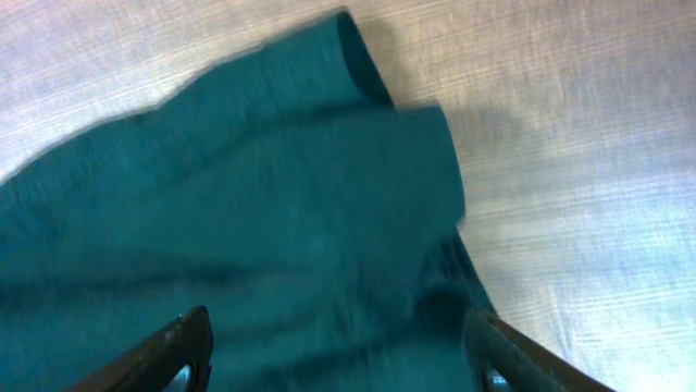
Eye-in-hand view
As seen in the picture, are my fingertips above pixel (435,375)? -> yes
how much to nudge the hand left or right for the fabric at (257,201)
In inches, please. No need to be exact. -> 2 left
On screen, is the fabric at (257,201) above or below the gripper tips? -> above
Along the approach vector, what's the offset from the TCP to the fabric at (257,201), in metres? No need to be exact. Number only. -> 0.10
